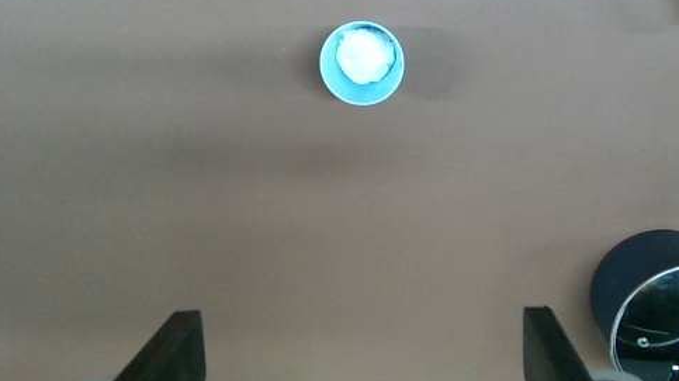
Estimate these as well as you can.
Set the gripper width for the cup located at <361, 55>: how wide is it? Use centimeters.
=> About 8.3 cm across.
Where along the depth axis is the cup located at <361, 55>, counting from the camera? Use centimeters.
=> I'd estimate 54.8 cm.
